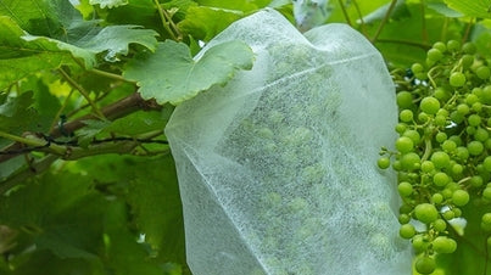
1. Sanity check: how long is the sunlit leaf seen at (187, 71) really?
90 millimetres.
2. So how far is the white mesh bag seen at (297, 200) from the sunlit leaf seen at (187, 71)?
121 millimetres.
